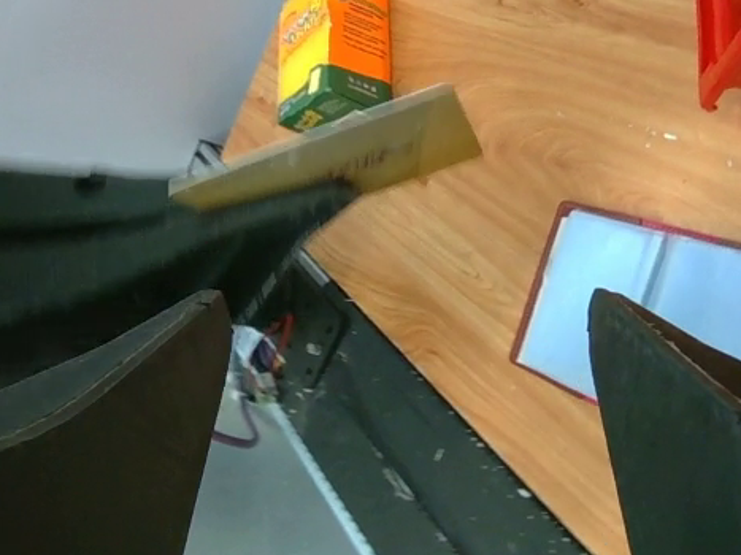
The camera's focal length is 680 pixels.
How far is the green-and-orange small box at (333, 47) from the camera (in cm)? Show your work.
Real span ≈ 9.5 cm
Opposite edges: (277, 50), (388, 46)
Apparent span = √((388 − 277)² + (50 − 46)²) = 111 px
Depth = focal length × real span ÷ apparent span = 680 × 9.5 ÷ 111 = 58.2 cm
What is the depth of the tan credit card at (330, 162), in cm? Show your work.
Real span ≈ 8.6 cm
Opposite edges: (195, 207), (467, 118)
Apparent span = √((467 − 195)² + (207 − 118)²) = 286 px
Depth = focal length × real span ÷ apparent span = 680 × 8.6 ÷ 286 = 20.4 cm
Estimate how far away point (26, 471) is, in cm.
7.1
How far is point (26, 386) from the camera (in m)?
0.093
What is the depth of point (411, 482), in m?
0.454
